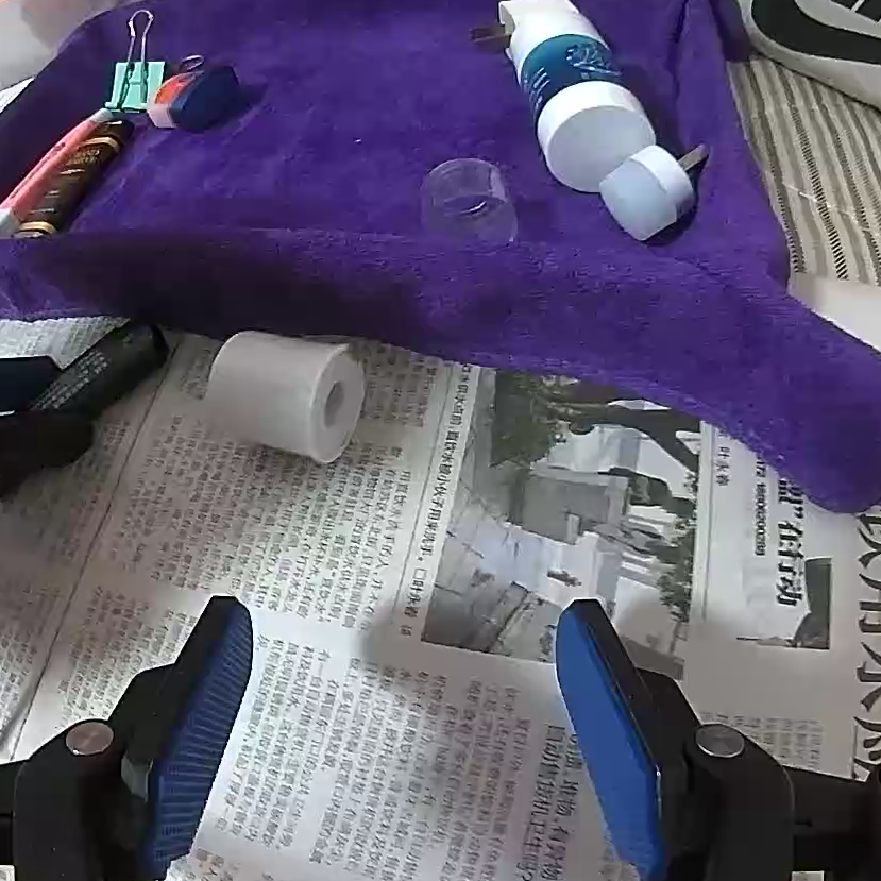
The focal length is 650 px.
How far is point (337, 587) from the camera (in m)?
0.153
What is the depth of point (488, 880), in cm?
11.1
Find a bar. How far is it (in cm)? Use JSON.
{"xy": [105, 371], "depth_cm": 18.8}
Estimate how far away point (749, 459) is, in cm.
14.8
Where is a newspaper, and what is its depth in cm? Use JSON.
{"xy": [498, 785], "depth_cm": 12.4}
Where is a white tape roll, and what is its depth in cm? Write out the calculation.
Pixel: (291, 392)
Opposite edges: (211, 369), (360, 412)
Apparent span = √((360 − 211)² + (412 − 369)²) = 155 px
Real span ≈ 3.9 cm
Depth = focal length × real span / apparent span = 650 × 3.9 / 155 = 16.4 cm
